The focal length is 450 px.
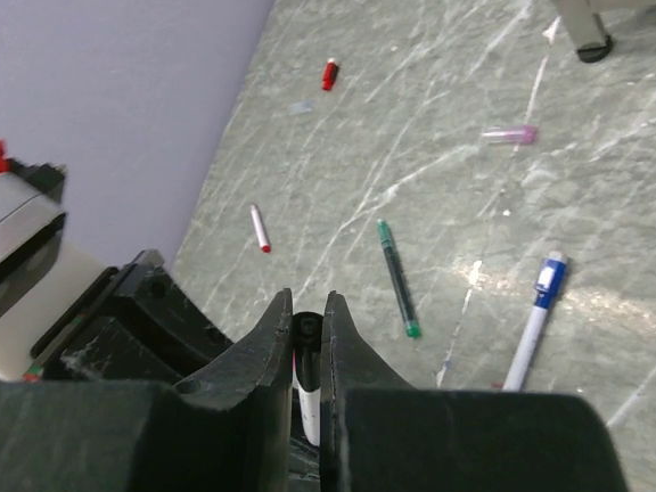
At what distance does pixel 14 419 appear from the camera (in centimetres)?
3.2

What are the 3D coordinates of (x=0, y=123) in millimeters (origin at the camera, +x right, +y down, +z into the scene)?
(-419, -157, 566)

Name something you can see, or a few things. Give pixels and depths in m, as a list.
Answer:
- green pen [396,278]: 0.391 m
- red-ended pen [259,229]: 0.562 m

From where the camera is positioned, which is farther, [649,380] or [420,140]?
[420,140]

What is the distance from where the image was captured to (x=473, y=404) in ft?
0.11

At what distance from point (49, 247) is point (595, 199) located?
0.32m

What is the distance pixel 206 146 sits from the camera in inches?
29.56

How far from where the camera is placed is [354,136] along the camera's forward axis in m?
0.50

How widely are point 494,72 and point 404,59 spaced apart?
4.63 inches

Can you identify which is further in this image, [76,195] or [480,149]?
[76,195]

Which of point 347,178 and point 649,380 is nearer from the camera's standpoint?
point 649,380

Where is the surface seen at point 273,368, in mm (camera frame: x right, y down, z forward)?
(-10, 24, 86)

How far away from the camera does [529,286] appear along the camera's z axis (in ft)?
1.04

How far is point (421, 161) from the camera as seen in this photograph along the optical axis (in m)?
0.42

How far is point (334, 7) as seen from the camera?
61.5 centimetres

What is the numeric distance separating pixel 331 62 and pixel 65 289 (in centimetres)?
46.3

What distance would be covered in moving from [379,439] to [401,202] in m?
0.40

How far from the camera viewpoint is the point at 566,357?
0.29 metres
